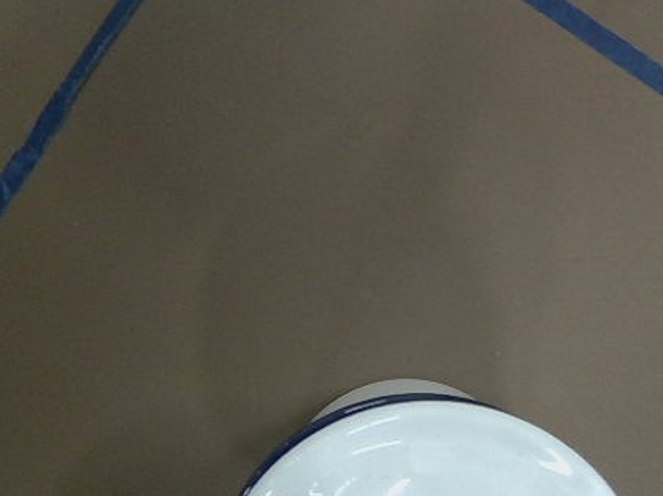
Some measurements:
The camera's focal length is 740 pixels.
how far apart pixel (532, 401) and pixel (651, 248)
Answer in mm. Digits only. 78
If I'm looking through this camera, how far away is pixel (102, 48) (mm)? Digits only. 304
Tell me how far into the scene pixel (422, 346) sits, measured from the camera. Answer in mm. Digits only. 289
